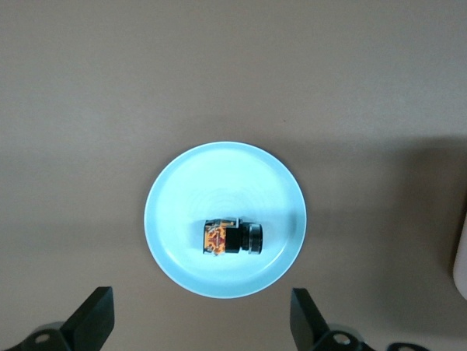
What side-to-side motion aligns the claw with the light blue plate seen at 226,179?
right by 1.7 cm
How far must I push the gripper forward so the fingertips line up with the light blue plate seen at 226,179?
19.4 cm
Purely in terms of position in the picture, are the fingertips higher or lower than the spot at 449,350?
higher
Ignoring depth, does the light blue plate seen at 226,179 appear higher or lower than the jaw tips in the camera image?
higher
